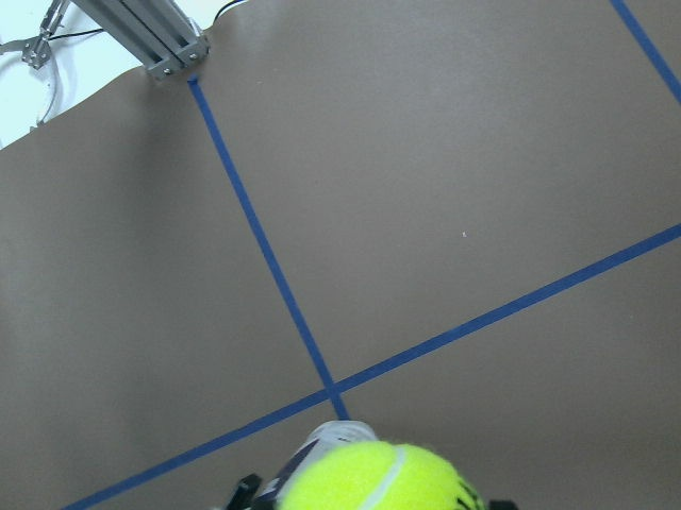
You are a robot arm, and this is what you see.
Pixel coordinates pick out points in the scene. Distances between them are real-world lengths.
direct distance the point at 549,290–the point at 481,429	0.134 m
Euclidean the point at 306,71–the point at 249,298	0.237 m
the point at 54,35 / the point at 513,109 distance	0.632 m
viewer distance to the point at 513,109	0.452 m
measured depth of the point at 249,298	0.480 m
sensor-to-point at 235,392 distance	0.471 m
